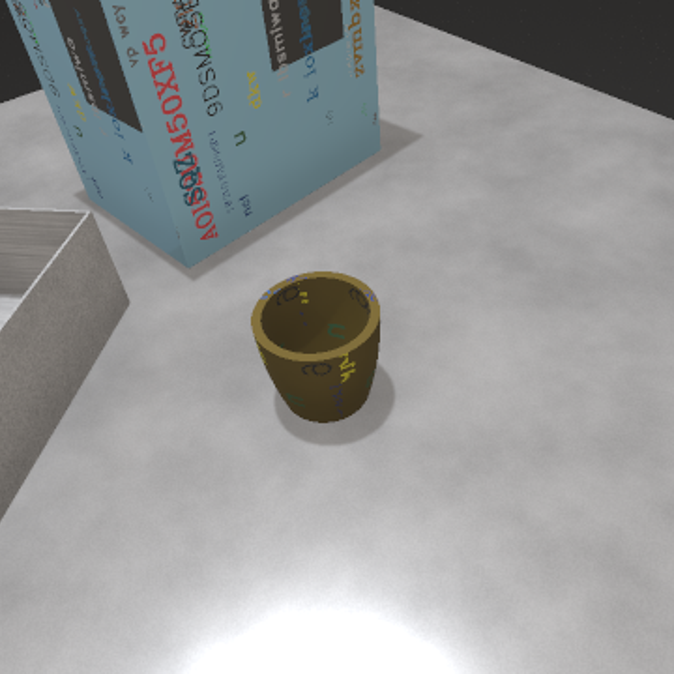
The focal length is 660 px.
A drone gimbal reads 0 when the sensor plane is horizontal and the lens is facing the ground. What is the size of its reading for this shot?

45°

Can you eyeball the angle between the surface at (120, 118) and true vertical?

0°

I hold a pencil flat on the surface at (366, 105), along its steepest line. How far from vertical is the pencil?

0°

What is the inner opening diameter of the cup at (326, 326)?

4.2 cm

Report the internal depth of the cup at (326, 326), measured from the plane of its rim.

4.0 cm

